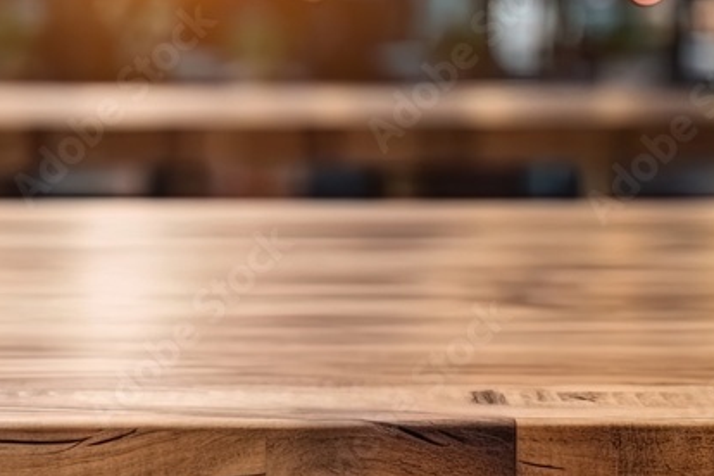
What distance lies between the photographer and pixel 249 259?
4.08 ft

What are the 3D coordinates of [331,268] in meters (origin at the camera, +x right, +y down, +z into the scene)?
(-0.02, 0.02, 1.21)

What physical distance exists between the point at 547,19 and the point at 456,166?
24.0ft

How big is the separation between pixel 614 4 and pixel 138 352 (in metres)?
10.2

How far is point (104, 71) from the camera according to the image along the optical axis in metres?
7.63

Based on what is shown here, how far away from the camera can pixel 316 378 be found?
0.82m

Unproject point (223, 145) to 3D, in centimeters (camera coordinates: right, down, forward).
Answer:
(-24, -16, 303)

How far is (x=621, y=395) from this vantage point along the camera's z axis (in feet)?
2.56

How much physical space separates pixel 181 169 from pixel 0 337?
2889 mm

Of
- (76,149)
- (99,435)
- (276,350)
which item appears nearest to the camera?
(99,435)

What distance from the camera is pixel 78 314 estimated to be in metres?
0.99

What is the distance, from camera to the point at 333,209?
159cm

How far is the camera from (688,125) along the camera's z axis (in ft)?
9.91

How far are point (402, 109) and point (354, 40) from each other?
253 inches

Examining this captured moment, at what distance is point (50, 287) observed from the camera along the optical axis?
43.2 inches

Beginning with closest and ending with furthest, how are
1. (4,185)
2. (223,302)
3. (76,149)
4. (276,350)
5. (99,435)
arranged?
1. (99,435)
2. (276,350)
3. (223,302)
4. (76,149)
5. (4,185)

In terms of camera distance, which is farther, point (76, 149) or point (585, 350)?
point (76, 149)

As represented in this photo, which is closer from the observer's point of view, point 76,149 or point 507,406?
point 507,406

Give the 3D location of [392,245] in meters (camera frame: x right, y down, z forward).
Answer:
(0.03, 0.01, 1.33)

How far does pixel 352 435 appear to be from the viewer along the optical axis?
744mm

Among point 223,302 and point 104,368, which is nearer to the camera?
point 104,368

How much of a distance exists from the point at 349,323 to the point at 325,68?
841 centimetres

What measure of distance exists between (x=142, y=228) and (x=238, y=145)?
160cm
